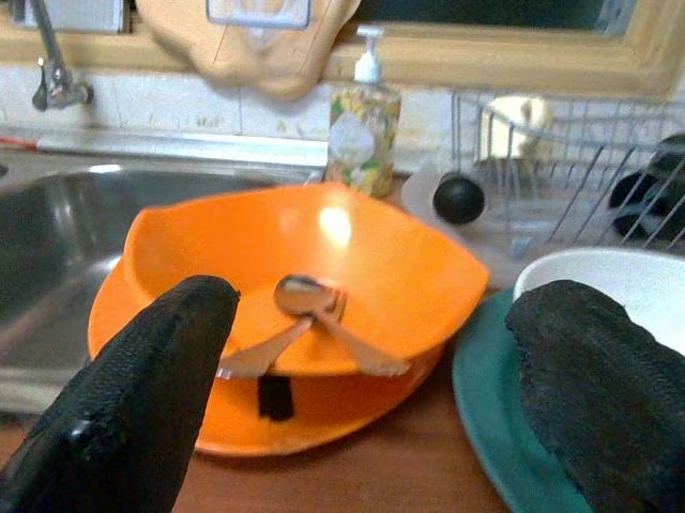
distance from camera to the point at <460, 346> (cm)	22.2
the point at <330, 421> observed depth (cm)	20.1
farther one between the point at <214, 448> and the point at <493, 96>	point at <493, 96>
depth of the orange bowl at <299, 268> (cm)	31.0
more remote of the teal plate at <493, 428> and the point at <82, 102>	point at <82, 102>
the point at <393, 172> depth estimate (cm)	56.2
